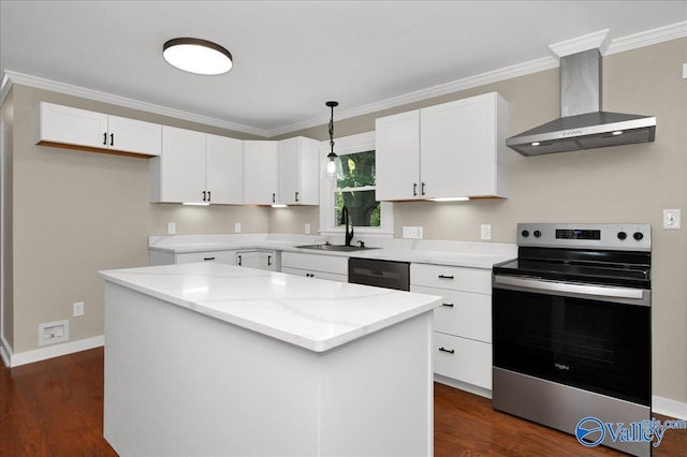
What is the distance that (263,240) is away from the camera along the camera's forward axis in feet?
16.6

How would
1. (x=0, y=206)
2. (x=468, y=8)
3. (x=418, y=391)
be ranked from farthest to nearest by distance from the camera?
(x=0, y=206), (x=468, y=8), (x=418, y=391)

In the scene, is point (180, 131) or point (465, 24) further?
point (180, 131)

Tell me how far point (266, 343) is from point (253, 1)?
1.90 metres

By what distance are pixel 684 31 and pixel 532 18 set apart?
3.09 feet

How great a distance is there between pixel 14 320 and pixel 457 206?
12.7 ft

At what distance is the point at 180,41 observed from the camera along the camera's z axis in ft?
7.98

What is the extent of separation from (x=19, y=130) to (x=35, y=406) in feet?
7.24

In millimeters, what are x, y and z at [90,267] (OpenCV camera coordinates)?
(-2397, 372, 3604)

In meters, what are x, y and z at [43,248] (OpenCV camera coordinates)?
(-2.62, 0.17, 3.31)

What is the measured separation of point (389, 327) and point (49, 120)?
3.35 m

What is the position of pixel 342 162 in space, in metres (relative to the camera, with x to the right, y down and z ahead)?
(-0.01, -0.74, 4.27)

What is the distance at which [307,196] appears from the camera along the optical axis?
4.36 metres

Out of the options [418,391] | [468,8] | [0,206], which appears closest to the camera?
[418,391]

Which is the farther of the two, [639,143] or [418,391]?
[639,143]

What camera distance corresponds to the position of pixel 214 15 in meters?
2.24

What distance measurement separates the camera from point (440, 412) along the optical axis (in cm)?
245

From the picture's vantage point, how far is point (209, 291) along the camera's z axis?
1.54 metres

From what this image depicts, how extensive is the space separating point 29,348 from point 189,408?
109 inches

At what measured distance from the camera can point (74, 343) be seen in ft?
11.5

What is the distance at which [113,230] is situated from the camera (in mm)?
3746

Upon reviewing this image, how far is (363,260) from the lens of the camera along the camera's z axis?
321 centimetres

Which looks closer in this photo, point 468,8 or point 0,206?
point 468,8
